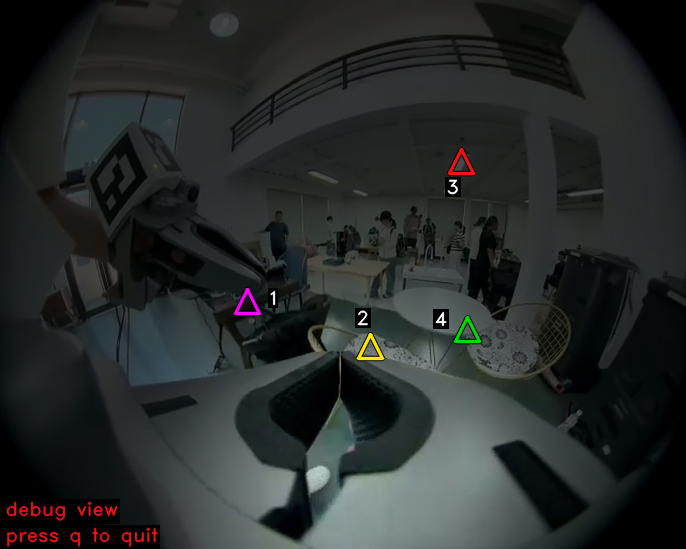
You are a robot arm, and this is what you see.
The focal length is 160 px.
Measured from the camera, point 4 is 21.6 inches away.
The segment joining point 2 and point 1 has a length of 30.1 inches.
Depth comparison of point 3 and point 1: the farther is point 3.
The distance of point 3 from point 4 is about 120.0 inches.
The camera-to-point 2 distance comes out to 29.6 inches.
